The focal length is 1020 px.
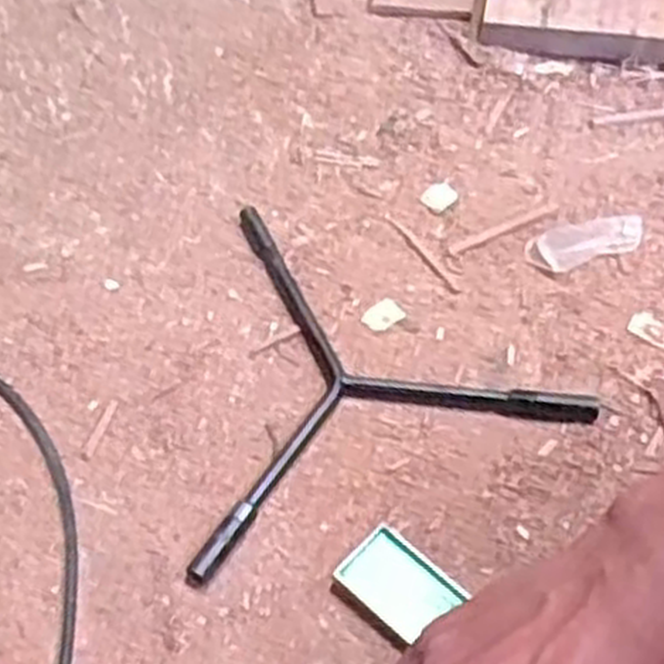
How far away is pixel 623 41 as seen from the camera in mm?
751

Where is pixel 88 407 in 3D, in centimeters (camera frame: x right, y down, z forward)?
(-14.2, 4.4, 58.7)

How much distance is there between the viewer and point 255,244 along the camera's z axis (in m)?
0.656

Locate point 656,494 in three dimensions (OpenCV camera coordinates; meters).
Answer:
(0.112, 0.056, 0.353)

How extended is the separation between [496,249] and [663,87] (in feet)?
0.665

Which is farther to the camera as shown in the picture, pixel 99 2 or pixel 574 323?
pixel 99 2

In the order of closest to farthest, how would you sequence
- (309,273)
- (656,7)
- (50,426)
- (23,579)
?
(23,579) → (50,426) → (309,273) → (656,7)

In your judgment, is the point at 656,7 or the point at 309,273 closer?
the point at 309,273

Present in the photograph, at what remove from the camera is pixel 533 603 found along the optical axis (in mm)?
354

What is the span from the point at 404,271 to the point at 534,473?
16.0 cm

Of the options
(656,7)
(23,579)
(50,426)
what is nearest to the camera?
(23,579)

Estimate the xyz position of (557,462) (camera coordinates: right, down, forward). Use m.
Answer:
(0.125, 0.073, 0.569)

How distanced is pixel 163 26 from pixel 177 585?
458 millimetres

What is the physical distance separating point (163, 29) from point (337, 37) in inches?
5.30

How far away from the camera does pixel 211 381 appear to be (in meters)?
0.599

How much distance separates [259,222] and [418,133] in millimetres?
140

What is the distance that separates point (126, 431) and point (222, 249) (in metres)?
0.145

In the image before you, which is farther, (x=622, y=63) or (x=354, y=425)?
(x=622, y=63)

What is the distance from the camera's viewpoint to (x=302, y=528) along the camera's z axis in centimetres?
54.3

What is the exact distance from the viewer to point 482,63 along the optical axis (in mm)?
764

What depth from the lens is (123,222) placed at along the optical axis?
67.4 centimetres

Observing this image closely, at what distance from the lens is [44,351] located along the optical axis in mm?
609

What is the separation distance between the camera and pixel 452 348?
2.013ft
